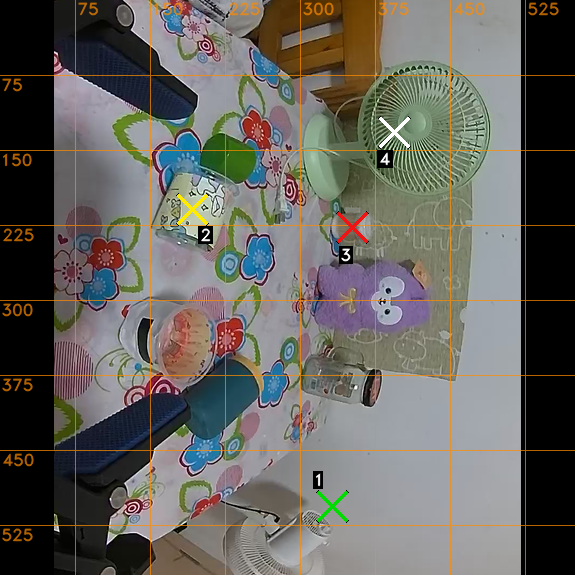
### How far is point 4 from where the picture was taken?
Approximately 16.8 in.

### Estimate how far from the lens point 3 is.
Looks like 25.6 in.

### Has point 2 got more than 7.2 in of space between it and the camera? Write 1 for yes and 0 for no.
1

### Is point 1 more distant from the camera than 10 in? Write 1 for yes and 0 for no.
1

